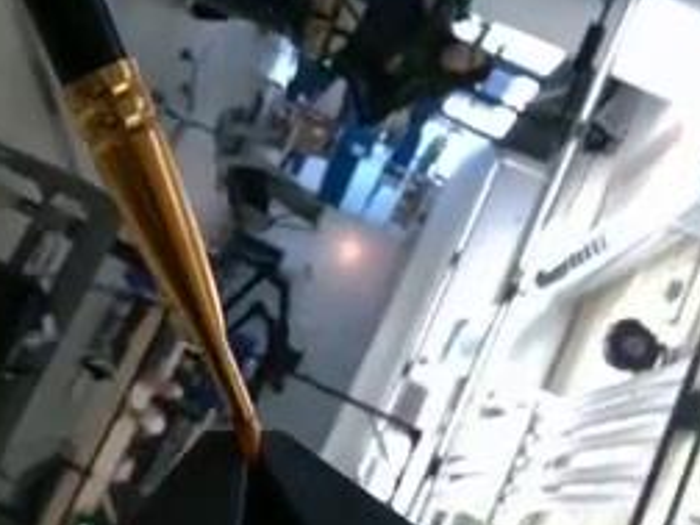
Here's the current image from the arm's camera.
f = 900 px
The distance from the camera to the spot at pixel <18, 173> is 10.0 feet.
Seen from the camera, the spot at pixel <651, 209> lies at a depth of 15.6 feet.
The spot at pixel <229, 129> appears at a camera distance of 16.0 feet.
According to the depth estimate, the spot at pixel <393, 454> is 14.6 feet from the camera.
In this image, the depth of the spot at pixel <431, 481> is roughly 14.6 feet.
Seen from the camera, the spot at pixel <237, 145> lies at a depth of 16.1 feet.
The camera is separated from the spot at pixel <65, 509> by 8.7 feet.
